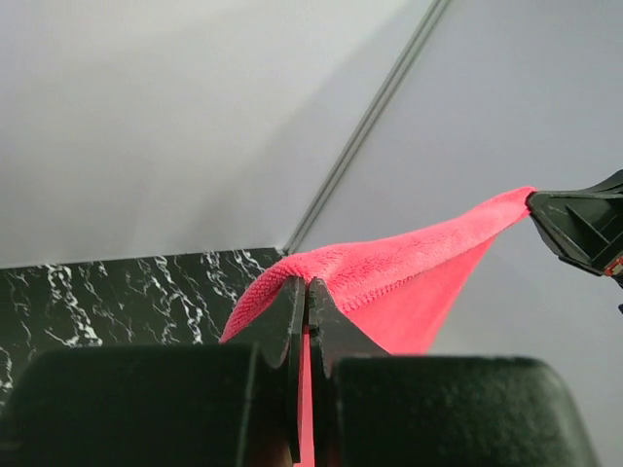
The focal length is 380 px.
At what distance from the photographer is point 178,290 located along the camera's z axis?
0.86 meters

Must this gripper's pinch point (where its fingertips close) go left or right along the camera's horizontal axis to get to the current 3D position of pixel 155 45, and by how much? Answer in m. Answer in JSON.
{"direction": "left", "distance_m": 0.244}

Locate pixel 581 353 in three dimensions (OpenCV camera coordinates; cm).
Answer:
(53.0, 23.0, 74.0)

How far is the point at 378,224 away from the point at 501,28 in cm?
52.0

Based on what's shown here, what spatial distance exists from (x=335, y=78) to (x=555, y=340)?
0.73 m

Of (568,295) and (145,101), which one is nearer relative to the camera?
(145,101)

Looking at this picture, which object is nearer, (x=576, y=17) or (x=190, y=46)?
(x=190, y=46)

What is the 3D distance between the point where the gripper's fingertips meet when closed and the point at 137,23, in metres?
0.58

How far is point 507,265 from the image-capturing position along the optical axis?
816 mm

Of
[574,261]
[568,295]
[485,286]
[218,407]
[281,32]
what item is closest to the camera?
[218,407]

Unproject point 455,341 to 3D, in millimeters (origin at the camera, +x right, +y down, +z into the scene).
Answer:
(340, 251, 903)

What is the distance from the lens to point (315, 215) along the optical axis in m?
1.16

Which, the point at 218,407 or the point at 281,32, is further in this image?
the point at 281,32

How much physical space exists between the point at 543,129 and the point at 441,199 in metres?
0.25

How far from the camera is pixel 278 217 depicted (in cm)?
110.1

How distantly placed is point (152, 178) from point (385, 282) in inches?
27.11

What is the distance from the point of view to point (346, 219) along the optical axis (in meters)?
1.09

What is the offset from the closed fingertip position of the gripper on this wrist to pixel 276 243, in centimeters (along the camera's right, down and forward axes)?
(-11.1, 0.1, 104.4)

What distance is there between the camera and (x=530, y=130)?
777mm

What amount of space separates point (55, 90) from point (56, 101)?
0.02m

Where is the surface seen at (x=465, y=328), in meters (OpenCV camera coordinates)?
(0.357, 0.213, 0.883)

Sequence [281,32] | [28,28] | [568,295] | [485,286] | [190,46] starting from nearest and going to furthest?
1. [28,28]
2. [190,46]
3. [281,32]
4. [568,295]
5. [485,286]

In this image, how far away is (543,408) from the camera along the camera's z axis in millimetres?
31

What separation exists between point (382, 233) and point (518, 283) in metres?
0.35

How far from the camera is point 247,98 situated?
29.78 inches

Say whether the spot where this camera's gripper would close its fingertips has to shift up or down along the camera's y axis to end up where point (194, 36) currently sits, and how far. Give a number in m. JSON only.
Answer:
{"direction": "up", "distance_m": 0.346}

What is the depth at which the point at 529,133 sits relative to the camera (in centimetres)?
77.9
